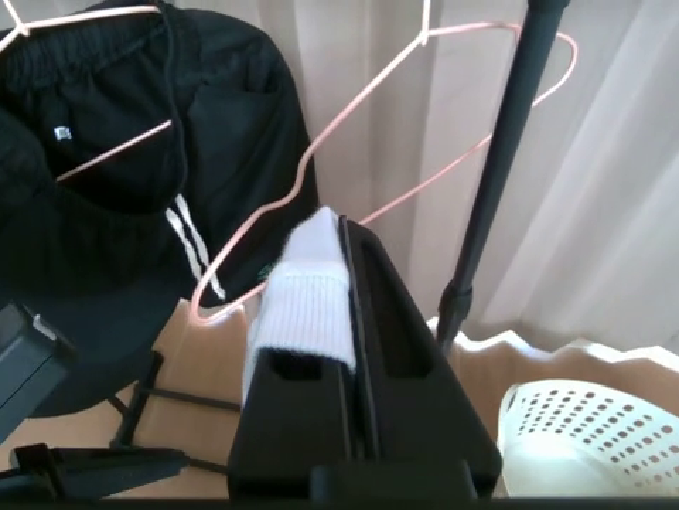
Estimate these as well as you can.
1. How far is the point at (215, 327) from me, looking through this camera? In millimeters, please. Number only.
1390
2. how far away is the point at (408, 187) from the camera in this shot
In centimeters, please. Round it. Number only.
94
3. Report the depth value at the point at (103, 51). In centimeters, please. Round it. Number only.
43
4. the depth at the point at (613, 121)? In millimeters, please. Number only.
773
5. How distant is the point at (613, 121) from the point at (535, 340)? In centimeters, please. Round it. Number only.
72
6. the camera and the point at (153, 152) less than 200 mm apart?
No.
